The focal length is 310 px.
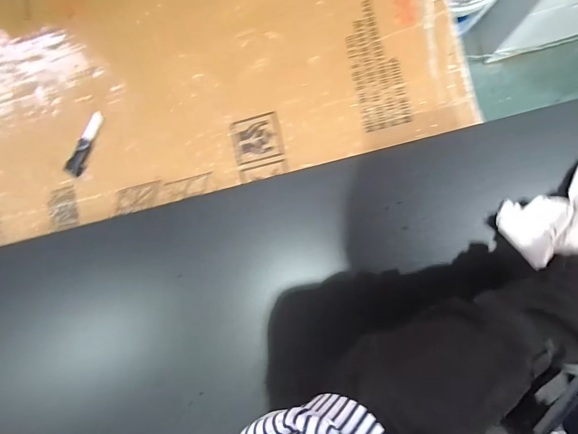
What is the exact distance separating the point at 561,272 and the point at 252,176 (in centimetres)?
34.7

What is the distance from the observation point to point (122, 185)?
45.9cm

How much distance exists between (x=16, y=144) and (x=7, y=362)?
51.8 cm

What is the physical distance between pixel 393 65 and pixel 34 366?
38.68 inches

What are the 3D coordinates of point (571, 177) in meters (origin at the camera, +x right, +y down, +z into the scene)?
(0.319, -0.045, 0.352)

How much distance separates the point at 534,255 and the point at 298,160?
296 mm

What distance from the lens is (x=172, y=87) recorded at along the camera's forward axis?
1.486 feet

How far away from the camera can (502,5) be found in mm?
907

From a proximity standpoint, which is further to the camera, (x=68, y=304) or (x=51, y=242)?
(x=68, y=304)

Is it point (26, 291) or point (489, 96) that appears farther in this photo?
point (489, 96)

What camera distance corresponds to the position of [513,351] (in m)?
0.235

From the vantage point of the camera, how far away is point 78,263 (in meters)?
0.810

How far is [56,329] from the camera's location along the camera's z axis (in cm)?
79.9

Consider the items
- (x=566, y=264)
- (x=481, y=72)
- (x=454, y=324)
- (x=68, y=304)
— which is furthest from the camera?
(x=481, y=72)

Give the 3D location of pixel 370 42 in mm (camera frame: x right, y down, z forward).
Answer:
(105, -225, 401)

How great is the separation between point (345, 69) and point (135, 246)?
0.839 meters

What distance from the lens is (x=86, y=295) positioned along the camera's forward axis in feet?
2.782

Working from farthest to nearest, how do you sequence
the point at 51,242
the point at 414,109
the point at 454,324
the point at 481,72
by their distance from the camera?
the point at 481,72 → the point at 51,242 → the point at 414,109 → the point at 454,324

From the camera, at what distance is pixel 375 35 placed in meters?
0.399

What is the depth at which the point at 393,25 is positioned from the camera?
1.296ft

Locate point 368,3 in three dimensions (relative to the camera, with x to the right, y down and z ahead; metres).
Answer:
(0.102, -0.274, 0.400)

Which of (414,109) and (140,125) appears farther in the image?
(140,125)

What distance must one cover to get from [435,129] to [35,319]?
917mm
